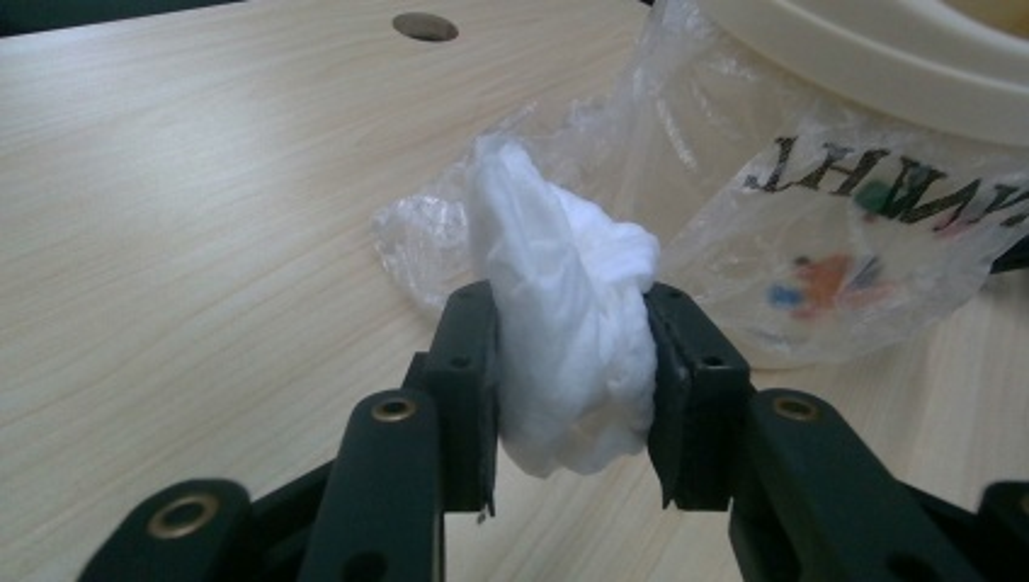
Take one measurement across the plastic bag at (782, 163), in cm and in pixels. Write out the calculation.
Actual size: about 15.7 cm
Edge pixels: (641, 39), (951, 311)
Size in pixels = sqrt((951 - 641)^2 + (311 - 39)^2) = 412 px
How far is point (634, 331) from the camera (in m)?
0.090
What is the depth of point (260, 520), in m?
0.062
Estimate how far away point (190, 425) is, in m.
0.169
